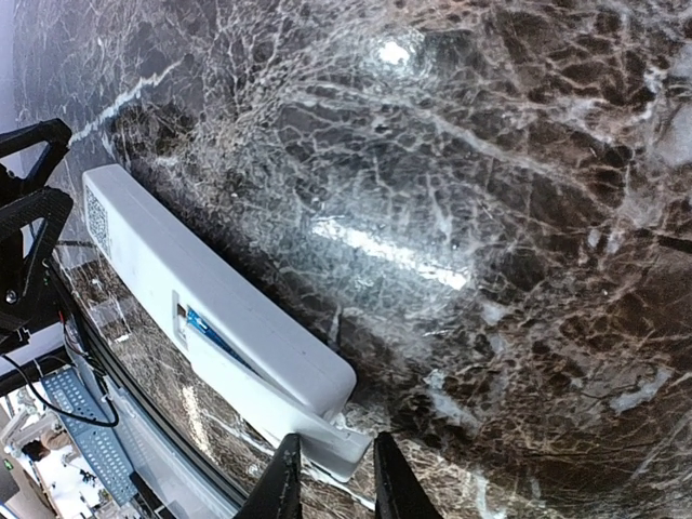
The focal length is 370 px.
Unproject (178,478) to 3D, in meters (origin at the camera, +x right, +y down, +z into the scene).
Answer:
(-0.165, 0.230, 0.321)

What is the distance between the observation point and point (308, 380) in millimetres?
90

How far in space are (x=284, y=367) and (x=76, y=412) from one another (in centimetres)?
72.3

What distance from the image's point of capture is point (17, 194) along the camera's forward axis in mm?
168

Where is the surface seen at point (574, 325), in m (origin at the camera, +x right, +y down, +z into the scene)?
(0.046, 0.013, 0.061)

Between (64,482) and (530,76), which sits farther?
(64,482)

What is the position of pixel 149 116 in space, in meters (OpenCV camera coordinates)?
(-0.074, -0.057, 0.126)

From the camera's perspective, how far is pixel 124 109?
0.139 m

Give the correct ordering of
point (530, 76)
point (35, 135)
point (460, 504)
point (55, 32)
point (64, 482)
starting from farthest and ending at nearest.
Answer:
point (64, 482), point (55, 32), point (35, 135), point (460, 504), point (530, 76)

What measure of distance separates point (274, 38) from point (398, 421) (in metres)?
0.108

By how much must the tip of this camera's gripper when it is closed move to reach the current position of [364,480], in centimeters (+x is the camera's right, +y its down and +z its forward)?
(1.0, 2.9, 2.6)

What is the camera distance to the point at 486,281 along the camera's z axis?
7.0 cm

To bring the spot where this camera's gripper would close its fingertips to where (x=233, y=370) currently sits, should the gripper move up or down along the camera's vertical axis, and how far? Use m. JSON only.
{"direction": "up", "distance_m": 0.023}

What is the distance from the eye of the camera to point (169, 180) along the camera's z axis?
13.0 cm

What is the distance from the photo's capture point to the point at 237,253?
0.384ft

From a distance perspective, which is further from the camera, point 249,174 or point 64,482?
point 64,482

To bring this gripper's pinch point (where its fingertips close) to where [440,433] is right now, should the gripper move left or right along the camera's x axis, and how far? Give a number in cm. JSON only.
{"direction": "right", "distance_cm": 2.8}

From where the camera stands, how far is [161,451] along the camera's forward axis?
0.312m

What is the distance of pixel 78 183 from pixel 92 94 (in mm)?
82

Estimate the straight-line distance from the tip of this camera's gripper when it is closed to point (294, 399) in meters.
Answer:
0.021

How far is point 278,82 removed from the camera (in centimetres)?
8.4

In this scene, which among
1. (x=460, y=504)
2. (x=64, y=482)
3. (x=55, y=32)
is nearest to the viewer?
(x=460, y=504)

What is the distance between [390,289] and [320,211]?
0.025 meters

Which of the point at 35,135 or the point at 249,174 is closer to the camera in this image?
the point at 249,174

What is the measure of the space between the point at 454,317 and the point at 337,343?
0.037m

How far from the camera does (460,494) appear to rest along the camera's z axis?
9.4cm

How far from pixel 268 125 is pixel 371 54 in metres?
0.035
